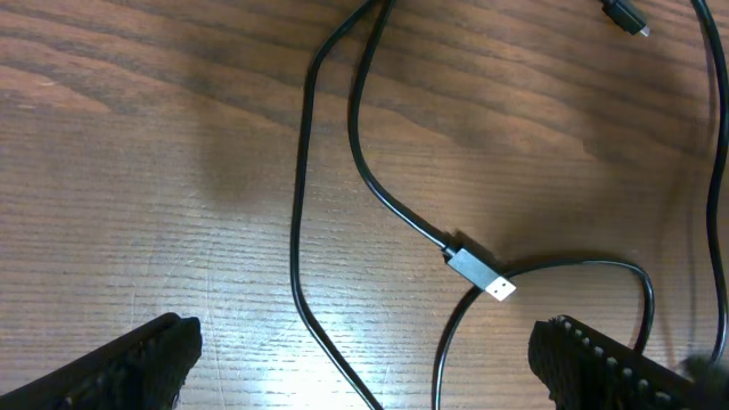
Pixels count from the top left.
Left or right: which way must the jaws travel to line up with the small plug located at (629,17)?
right
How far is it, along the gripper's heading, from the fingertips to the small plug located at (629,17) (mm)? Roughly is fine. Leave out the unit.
149
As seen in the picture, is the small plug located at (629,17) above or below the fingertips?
above
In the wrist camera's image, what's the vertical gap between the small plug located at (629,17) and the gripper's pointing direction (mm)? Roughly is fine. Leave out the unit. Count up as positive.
76
